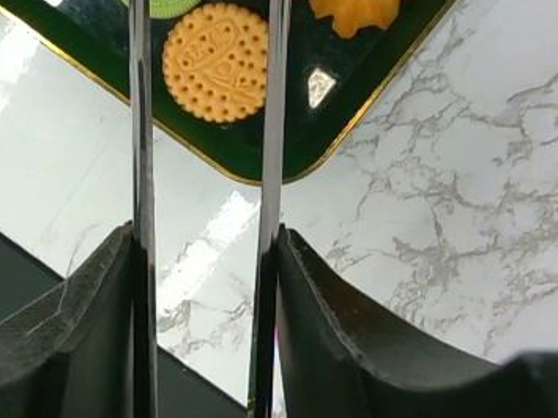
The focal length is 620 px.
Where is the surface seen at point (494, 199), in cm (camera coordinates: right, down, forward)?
(9.3, -0.5, 28.1)

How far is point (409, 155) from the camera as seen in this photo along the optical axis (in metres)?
0.27

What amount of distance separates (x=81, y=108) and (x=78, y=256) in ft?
0.23

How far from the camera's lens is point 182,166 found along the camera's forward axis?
0.897 feet

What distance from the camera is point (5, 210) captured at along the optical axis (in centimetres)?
27.9

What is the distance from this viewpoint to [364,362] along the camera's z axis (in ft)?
0.24

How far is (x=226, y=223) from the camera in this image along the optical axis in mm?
283

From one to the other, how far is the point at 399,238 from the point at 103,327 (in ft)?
0.68

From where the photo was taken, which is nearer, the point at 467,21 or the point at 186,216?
the point at 467,21

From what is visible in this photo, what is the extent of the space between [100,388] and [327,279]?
0.04 meters

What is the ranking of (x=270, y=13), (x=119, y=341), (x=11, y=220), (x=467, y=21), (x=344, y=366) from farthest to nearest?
(x=11, y=220), (x=467, y=21), (x=270, y=13), (x=119, y=341), (x=344, y=366)

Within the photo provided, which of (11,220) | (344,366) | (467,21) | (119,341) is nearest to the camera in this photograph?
(344,366)

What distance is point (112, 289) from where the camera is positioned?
0.344ft

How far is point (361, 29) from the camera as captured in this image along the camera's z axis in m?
0.25

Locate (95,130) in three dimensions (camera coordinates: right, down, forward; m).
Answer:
(-0.082, -0.035, 0.267)

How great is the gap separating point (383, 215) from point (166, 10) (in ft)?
0.43

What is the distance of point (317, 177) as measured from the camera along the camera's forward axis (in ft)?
0.91

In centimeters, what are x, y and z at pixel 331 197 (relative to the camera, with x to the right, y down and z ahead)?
(2.3, -0.5, 28.0)

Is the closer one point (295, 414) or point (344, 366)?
point (344, 366)

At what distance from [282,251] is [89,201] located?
17.4 centimetres

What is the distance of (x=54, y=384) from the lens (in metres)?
0.07

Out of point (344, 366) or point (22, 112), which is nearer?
point (344, 366)
